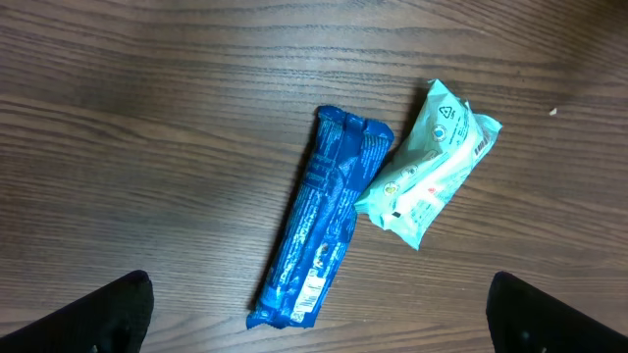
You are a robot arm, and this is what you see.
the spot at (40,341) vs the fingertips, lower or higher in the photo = lower
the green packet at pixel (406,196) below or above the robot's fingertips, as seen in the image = above
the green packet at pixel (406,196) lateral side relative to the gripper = right
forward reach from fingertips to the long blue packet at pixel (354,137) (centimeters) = 15
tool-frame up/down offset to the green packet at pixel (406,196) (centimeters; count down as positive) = 5
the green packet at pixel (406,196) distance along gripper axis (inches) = 6
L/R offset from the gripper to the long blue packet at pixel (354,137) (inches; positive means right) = 1
